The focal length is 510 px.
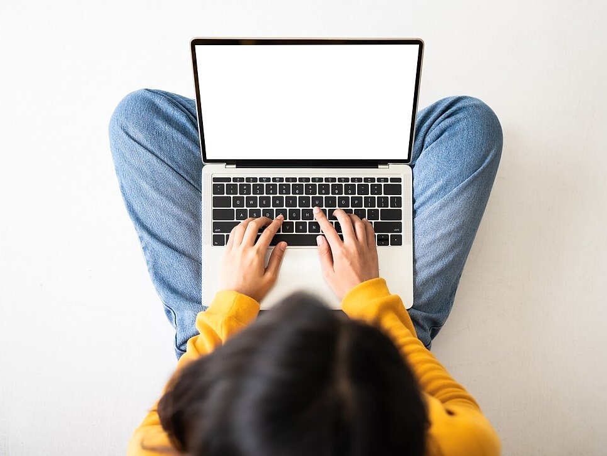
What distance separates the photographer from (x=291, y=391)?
0.39 m

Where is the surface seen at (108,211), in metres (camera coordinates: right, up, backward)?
(-0.37, 0.03, -0.97)

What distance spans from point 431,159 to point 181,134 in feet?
1.35

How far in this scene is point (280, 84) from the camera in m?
0.73

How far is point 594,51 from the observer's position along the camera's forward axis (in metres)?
0.99

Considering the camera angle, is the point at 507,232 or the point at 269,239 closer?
the point at 269,239

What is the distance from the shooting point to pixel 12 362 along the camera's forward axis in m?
0.96

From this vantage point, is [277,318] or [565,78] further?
[565,78]

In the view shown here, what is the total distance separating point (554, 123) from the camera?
0.98m

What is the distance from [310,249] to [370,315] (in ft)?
0.49

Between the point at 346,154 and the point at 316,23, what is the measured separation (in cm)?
36

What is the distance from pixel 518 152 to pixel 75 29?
0.90m

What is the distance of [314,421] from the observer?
0.39m

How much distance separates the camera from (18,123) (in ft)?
3.25

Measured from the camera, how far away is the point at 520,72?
0.99 metres

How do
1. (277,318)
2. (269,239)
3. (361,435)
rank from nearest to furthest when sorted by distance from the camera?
(361,435) → (277,318) → (269,239)

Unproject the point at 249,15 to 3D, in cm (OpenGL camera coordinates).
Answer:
(-11, 42, -100)

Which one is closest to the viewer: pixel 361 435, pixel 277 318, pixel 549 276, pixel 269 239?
pixel 361 435

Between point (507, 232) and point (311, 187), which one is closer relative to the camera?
point (311, 187)

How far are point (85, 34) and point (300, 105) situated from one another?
0.53 m

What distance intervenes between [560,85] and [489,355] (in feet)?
1.79

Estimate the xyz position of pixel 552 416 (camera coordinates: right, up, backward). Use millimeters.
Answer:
(470, -356, -946)

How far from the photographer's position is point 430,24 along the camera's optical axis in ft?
3.29
